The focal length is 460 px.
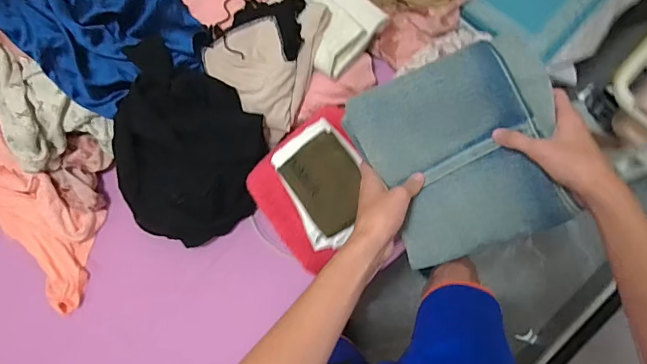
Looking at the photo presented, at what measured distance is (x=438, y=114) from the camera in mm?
503

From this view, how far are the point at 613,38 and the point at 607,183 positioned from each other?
3.301 feet

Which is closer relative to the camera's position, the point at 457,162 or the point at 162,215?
the point at 457,162

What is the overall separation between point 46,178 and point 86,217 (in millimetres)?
107

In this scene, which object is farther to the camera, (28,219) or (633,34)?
(633,34)

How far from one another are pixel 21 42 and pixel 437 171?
697 millimetres

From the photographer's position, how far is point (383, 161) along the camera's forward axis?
52.7 centimetres

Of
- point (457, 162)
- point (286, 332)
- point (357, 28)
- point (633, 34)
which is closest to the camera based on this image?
point (286, 332)

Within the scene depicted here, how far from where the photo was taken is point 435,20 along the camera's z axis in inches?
32.53

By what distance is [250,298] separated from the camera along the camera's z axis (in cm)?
95.1

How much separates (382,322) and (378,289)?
9.1 centimetres

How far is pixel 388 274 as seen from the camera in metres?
1.32

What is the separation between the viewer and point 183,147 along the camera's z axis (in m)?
0.82

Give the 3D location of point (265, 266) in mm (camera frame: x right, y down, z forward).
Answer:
(-117, 170, 926)

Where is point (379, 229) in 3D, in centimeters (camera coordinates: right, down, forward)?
(5.5, 4.6, 45.5)

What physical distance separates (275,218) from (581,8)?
62.6 centimetres

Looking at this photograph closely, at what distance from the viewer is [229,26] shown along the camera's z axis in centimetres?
82.4

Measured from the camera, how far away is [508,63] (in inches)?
19.17

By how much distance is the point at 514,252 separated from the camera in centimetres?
129.7

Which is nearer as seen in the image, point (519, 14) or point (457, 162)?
point (457, 162)

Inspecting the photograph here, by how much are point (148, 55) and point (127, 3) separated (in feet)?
0.33

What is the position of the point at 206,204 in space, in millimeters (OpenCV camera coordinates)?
(-219, 42, 863)

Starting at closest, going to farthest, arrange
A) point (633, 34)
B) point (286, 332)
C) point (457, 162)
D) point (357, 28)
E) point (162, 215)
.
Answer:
point (286, 332)
point (457, 162)
point (357, 28)
point (162, 215)
point (633, 34)
